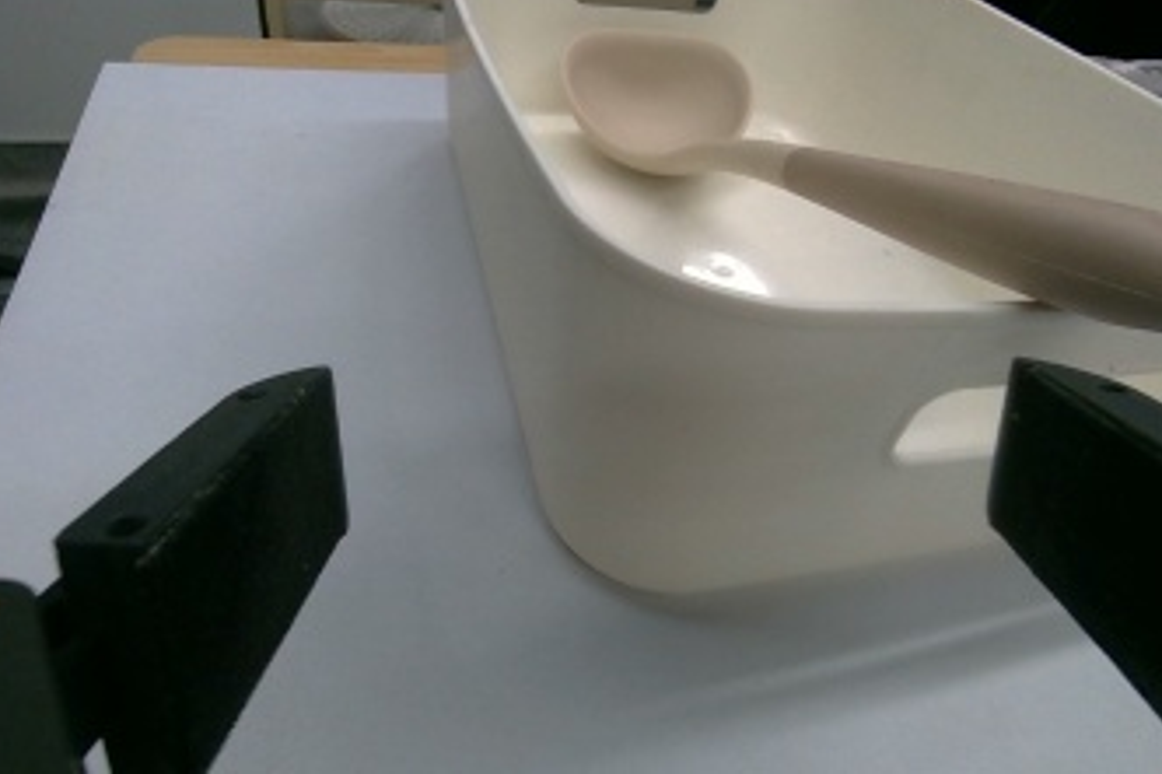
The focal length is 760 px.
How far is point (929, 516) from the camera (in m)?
0.17
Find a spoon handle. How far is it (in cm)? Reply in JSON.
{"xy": [1114, 260], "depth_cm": 10.5}
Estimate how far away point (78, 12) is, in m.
1.15
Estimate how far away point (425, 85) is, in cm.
37.8
